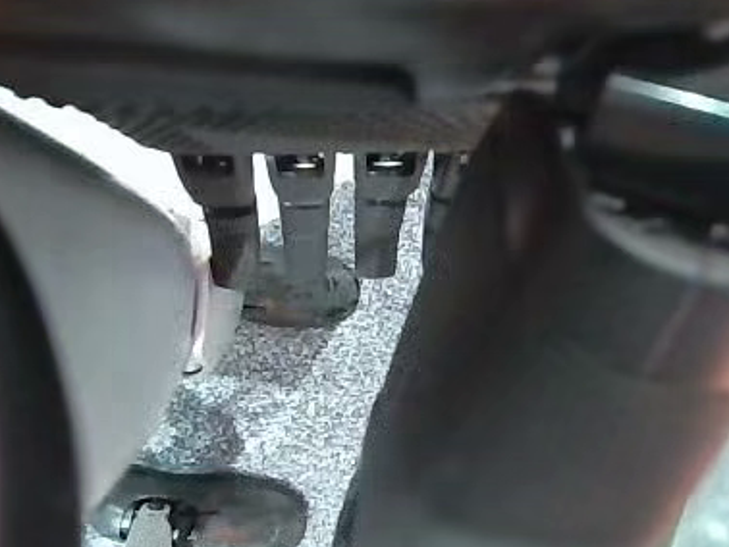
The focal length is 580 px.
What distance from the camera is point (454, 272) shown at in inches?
2.57

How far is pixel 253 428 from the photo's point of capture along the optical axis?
531 mm

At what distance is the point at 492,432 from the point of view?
6.2 cm

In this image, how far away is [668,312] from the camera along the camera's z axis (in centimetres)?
5.2

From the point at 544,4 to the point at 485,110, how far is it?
0.015 meters

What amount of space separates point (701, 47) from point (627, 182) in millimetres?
13

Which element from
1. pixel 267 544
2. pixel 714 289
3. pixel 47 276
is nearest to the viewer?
pixel 714 289

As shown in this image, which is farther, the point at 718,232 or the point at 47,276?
the point at 47,276

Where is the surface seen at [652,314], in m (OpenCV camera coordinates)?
(0.025, 0.004, 0.053)

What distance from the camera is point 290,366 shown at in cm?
53.3

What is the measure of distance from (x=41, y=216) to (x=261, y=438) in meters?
0.483

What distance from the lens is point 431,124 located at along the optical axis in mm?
69

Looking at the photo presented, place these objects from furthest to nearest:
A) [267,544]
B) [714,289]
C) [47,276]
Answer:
1. [267,544]
2. [47,276]
3. [714,289]

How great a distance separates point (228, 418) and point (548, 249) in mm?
512

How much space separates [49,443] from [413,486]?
48 mm

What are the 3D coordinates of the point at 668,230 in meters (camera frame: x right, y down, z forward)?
(0.026, -0.004, 0.053)

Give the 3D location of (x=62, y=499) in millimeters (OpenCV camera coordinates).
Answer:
(-40, 30, 73)

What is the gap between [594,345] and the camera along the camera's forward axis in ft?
0.182

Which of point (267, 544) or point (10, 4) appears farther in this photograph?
point (267, 544)

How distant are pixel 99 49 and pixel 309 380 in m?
0.497

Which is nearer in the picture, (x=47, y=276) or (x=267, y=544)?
(x=47, y=276)

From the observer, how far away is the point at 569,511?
2.52 inches

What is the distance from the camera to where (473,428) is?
6.3 centimetres
